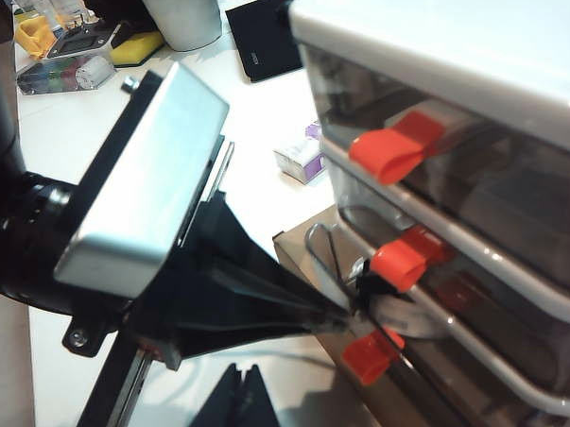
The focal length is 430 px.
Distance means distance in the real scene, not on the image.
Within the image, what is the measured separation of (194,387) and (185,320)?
17.8 cm

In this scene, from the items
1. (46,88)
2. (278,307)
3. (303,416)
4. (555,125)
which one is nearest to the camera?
(555,125)

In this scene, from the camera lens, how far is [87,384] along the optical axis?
1.158 feet

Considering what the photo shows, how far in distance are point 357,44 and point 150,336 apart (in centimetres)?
13.1

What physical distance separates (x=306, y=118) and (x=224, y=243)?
41.3 centimetres

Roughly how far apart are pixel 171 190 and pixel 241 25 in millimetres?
830

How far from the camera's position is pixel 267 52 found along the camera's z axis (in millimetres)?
744

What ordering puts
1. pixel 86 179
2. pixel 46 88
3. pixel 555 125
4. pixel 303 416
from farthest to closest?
pixel 46 88 → pixel 303 416 → pixel 86 179 → pixel 555 125

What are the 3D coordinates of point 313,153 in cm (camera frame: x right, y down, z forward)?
(3.1, -6.7, 47.6)

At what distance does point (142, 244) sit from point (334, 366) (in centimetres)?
24.1

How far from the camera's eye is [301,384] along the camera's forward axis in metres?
0.312

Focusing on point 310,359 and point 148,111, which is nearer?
point 148,111

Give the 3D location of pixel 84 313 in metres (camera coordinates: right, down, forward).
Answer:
(-0.080, 0.040, 0.173)

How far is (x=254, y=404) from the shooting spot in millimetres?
83

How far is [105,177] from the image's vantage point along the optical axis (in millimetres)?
112

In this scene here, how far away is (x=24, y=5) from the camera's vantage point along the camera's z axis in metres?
1.144

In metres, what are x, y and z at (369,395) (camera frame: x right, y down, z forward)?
(0.053, 0.114, 0.271)

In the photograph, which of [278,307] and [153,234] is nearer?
[153,234]

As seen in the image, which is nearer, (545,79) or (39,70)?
(545,79)

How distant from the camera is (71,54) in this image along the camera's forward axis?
908 mm

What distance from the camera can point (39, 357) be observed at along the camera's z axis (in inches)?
15.21

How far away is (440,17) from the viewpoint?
4.32 inches

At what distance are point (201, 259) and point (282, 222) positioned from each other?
251mm
